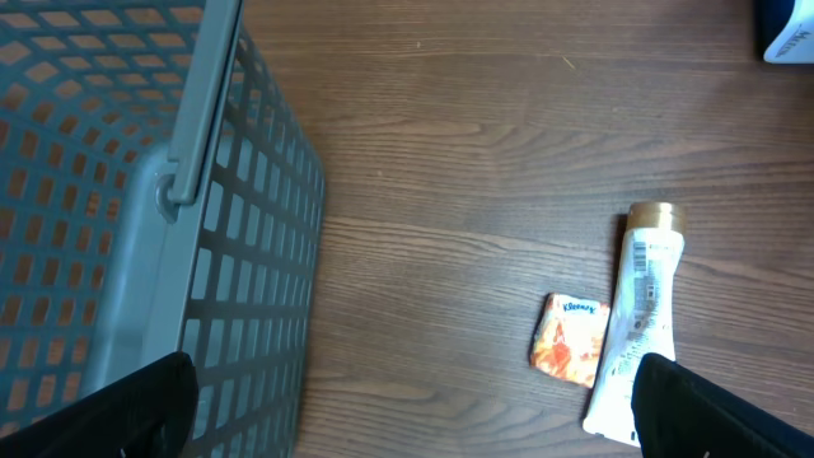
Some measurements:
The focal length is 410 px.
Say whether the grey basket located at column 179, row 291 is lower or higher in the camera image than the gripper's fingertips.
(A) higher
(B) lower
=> A
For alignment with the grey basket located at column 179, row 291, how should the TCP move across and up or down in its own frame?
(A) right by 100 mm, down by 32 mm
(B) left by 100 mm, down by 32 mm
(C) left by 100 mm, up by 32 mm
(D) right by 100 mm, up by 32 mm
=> B
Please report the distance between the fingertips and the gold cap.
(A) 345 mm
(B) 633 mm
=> A
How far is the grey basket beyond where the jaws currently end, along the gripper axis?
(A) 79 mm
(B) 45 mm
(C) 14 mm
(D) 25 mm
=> A
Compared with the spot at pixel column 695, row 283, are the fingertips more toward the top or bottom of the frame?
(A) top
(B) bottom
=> B
